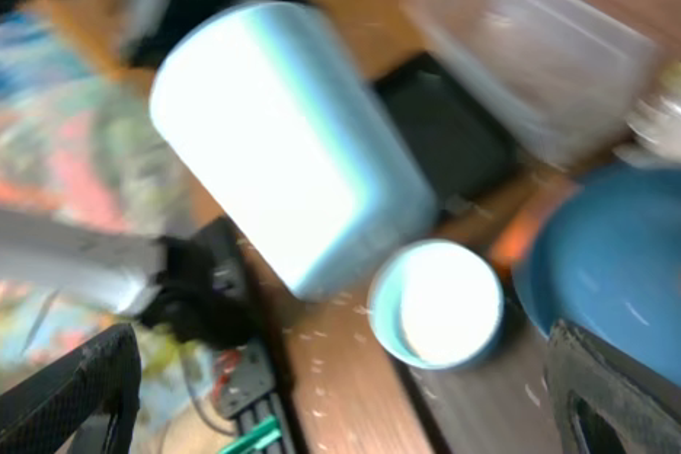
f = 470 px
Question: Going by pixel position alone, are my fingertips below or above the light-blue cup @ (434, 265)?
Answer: below

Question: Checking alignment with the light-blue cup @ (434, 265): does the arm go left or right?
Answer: right

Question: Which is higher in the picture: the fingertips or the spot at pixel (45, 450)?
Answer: the fingertips

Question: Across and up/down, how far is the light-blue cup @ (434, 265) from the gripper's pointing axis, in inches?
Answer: right: 3.3 in, down: 7.7 in

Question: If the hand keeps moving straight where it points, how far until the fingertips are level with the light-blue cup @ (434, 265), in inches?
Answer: approximately 13.0 in

